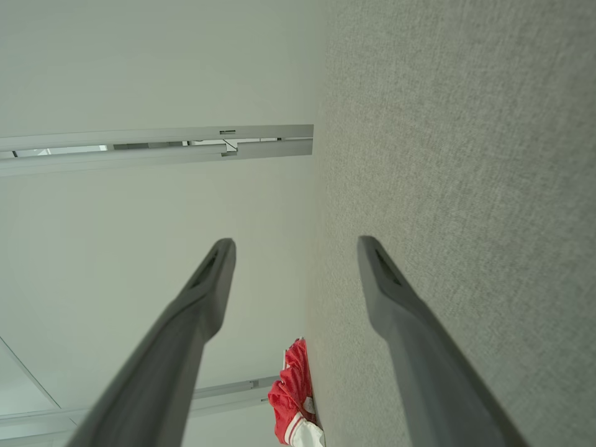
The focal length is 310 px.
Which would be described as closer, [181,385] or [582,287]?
[181,385]

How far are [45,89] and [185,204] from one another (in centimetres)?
36.4

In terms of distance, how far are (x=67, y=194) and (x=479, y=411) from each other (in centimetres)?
85.0

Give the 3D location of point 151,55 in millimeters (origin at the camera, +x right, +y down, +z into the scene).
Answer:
(-289, -332, 583)

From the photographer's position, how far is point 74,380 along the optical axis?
100.5 centimetres

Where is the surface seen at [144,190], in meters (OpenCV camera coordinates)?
(-0.368, -0.080, 0.718)

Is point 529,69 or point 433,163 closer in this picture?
point 529,69

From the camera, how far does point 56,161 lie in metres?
0.63

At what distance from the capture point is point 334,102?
29.7 cm

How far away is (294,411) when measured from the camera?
0.54 meters

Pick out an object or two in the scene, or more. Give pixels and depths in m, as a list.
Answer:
- garment (295, 397): 0.551 m

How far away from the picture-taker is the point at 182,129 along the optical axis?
26.39 inches

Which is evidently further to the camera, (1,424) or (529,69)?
(1,424)

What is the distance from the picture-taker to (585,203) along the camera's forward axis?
0.10 meters

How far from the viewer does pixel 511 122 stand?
4.67 inches

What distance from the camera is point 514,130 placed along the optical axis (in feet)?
0.39

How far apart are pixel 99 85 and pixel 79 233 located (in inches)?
14.51

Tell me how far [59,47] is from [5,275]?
1.990 feet
